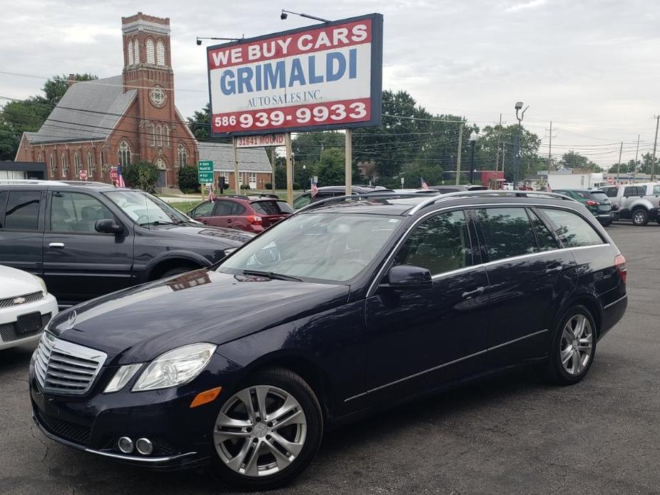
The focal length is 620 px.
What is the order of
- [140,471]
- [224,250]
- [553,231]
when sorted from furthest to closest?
[224,250] → [553,231] → [140,471]

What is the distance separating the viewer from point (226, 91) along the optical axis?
22906 millimetres

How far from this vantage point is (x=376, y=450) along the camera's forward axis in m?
3.97

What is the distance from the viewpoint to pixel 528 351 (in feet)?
16.2

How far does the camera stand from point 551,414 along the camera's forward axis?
462cm

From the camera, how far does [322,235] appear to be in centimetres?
459

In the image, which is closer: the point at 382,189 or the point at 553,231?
the point at 553,231

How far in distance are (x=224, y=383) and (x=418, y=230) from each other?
183 centimetres

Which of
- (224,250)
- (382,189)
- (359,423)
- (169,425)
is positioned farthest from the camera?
(382,189)

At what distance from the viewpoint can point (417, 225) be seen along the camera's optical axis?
4.36 meters

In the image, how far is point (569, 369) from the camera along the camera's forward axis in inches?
208

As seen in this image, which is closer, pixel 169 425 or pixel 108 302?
pixel 169 425

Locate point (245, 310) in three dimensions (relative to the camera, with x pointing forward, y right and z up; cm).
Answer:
(355, -48, -36)

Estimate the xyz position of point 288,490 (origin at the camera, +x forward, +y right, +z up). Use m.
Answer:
(3.45, -0.23, -1.34)

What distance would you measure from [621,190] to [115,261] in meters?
28.3

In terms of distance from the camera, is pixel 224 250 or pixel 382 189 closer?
pixel 224 250

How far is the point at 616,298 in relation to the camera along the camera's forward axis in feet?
18.8

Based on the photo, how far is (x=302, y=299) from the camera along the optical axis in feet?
12.1

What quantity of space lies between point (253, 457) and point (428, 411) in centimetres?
175

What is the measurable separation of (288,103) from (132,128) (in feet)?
198

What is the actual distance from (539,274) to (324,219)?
176cm

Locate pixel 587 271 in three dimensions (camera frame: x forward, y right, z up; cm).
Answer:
(539, 223, -21)

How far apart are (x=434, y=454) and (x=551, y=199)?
281 cm
